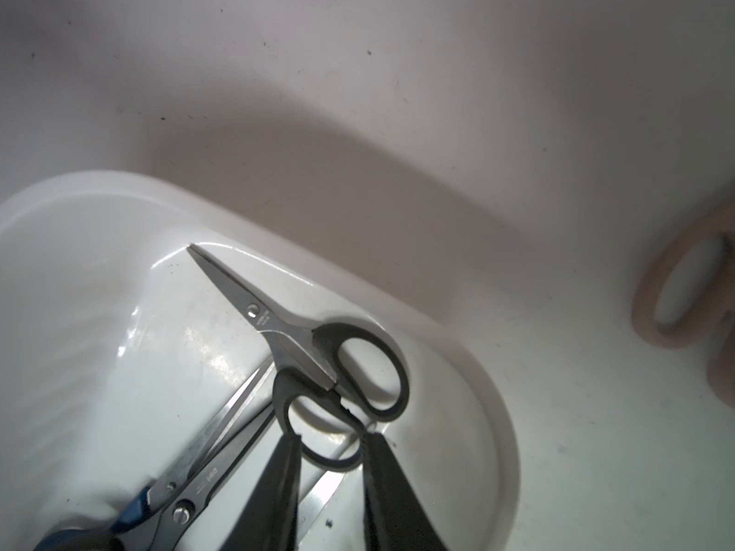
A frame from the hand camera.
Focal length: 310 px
How far apart are the jaw tips and the large black scissors at (319, 342)?
A) 5 cm B) 2 cm C) 3 cm
A

